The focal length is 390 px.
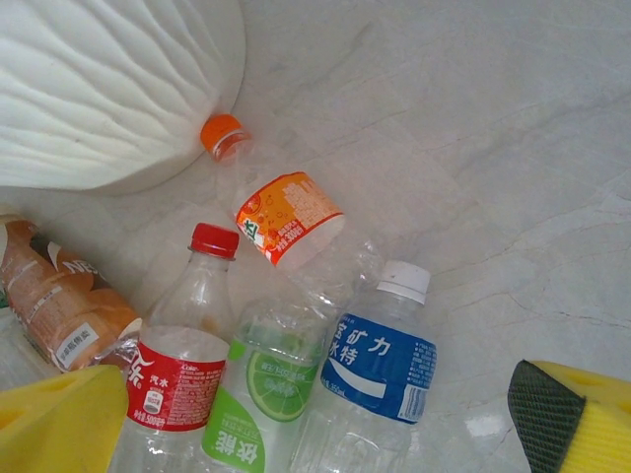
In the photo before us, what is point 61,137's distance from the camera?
0.591 feet

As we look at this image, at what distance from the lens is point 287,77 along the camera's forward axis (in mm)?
290

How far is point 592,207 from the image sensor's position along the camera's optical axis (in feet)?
0.846

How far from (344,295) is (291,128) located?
129 mm

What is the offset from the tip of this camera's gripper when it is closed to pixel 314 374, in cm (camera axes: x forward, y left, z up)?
(14.4, 0.0, -4.9)

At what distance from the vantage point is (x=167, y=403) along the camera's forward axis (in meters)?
0.232

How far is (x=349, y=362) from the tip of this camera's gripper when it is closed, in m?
0.138

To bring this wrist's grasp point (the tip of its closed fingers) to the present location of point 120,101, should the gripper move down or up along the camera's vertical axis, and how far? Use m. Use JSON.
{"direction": "up", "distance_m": 0.101}

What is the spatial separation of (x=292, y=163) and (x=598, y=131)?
21.0 centimetres

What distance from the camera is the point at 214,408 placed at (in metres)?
0.240

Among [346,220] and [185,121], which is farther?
[346,220]

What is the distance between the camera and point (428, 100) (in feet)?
0.902

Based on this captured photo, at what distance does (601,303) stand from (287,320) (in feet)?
0.685

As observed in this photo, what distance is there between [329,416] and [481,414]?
11.4 cm

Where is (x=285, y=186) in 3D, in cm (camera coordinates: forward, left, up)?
(23.9, 1.6, 3.1)

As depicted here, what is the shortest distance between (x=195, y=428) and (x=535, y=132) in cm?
29.9

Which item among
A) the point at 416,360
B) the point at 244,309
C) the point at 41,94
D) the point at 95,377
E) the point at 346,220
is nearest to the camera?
the point at 95,377

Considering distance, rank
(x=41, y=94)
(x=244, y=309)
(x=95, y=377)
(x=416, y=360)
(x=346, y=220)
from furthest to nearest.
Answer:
(x=346, y=220) → (x=244, y=309) → (x=416, y=360) → (x=41, y=94) → (x=95, y=377)

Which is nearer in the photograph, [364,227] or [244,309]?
[244,309]

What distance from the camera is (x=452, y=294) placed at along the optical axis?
0.883 ft

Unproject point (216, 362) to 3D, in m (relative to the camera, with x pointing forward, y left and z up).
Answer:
(0.245, 0.060, -0.079)

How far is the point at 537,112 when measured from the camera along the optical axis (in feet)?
0.868

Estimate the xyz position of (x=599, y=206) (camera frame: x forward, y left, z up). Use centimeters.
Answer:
(25.7, -19.4, 2.1)

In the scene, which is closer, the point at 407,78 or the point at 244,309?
the point at 244,309

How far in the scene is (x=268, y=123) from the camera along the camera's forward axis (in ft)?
0.955

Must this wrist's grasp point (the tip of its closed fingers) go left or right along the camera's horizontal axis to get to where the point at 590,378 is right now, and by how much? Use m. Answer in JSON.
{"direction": "right", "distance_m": 0.056}

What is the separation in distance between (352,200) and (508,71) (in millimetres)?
140
